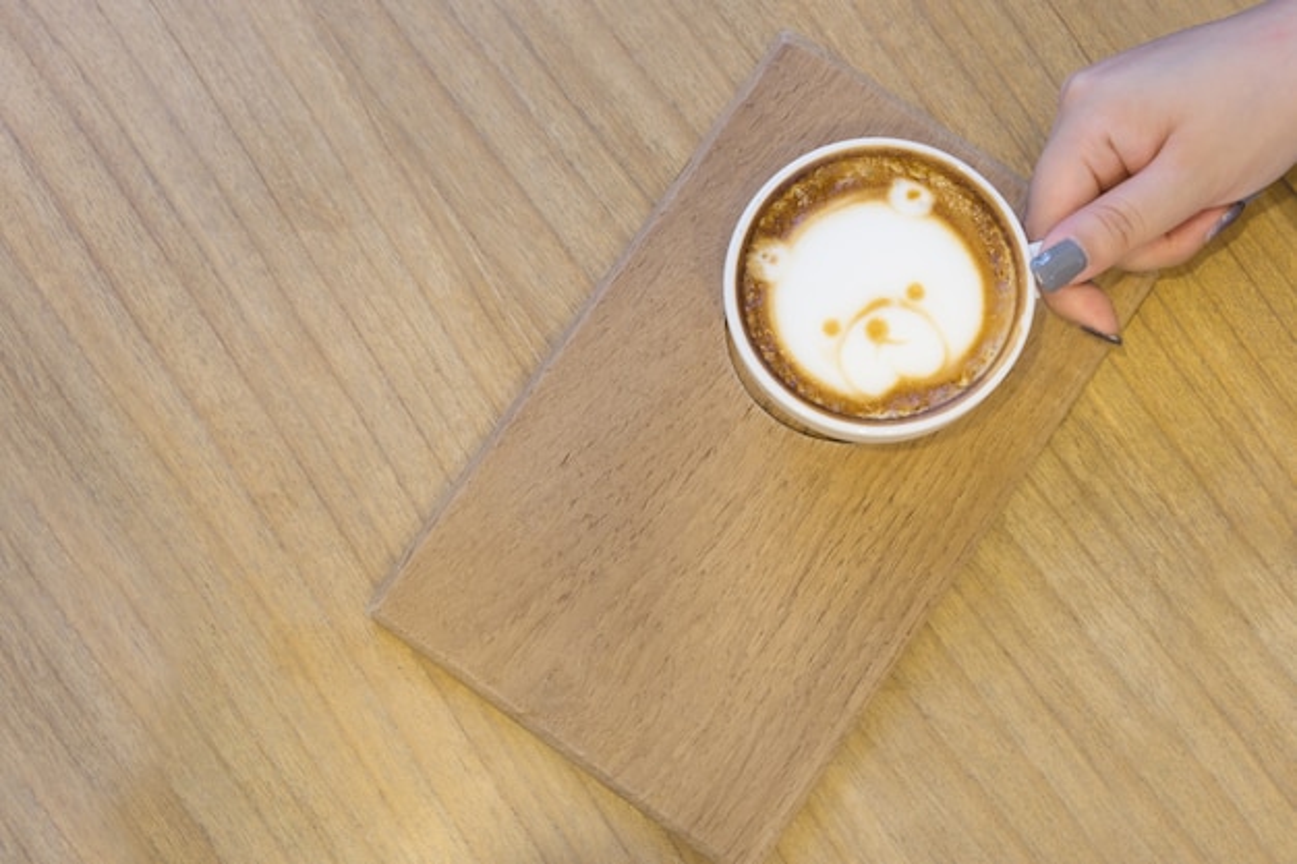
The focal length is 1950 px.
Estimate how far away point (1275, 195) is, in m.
0.60
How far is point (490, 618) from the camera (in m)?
0.57
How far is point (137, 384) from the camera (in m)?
0.59
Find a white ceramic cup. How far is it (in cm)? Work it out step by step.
Pixel: (846, 421)
Endpoints: (746, 384), (1016, 218)
Size in pixels = sqrt((1016 - 746)**2 + (384 - 218)**2) = 317 px
Actual size ~ 9.0 cm
Depth = focal length * actual size / size in pixels = 1950 * 9.0 / 317 = 55.4 cm
